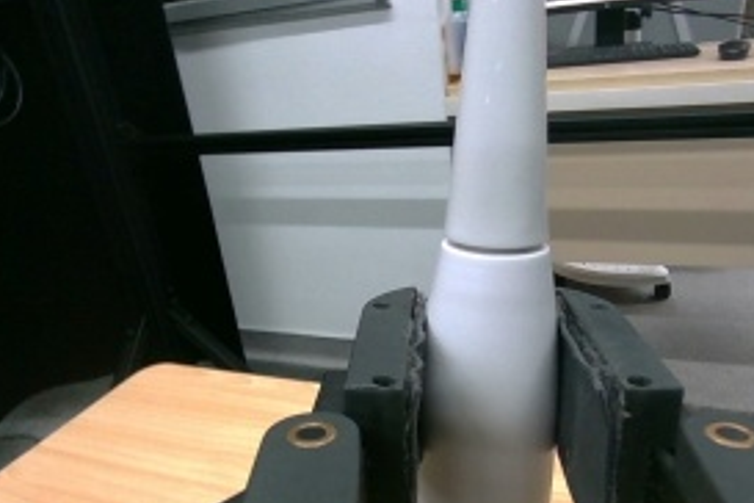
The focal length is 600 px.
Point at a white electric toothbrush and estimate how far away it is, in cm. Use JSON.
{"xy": [484, 476], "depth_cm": 9.4}
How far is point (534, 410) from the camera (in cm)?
9.4
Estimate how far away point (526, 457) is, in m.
0.095
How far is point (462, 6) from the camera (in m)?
1.235
